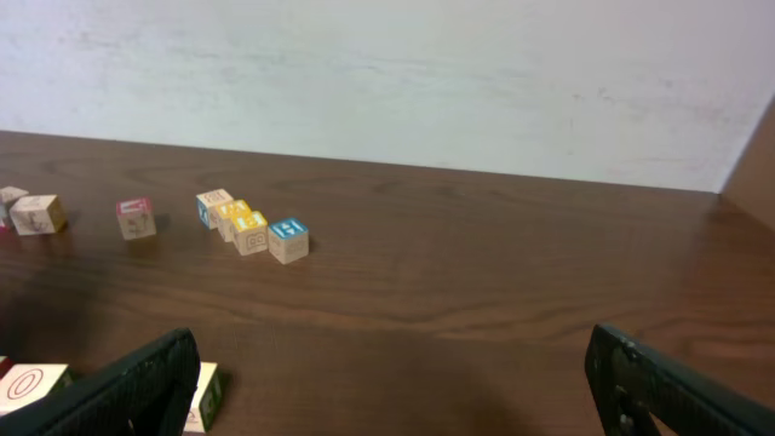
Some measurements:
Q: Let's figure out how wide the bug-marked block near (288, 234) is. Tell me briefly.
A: I'd say 1.5 inches.
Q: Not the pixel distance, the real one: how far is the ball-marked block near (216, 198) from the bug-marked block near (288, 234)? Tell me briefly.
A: It's about 4.2 inches.
